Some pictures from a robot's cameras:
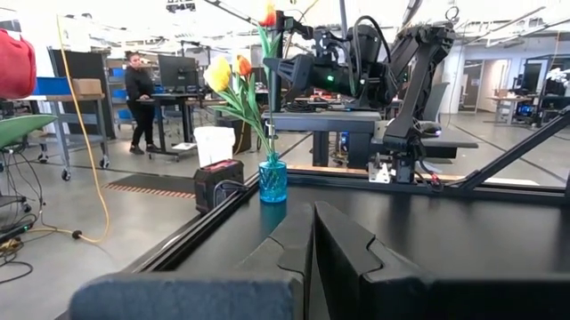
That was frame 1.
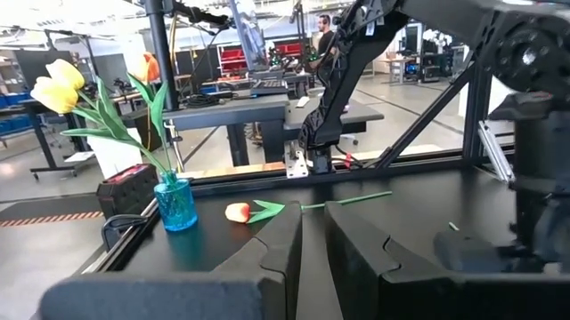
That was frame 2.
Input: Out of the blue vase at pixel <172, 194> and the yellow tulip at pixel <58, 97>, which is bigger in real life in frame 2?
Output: the blue vase
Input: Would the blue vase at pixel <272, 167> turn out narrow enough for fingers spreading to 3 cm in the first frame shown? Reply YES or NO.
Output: NO
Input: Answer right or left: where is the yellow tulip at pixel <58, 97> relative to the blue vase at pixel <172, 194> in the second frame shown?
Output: left
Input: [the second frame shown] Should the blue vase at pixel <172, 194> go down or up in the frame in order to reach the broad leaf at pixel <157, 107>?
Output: up
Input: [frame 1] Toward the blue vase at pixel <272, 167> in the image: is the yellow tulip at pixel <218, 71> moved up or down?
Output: down
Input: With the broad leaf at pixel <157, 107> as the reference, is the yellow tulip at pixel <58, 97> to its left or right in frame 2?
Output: left
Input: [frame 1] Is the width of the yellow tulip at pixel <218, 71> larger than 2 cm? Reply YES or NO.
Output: YES
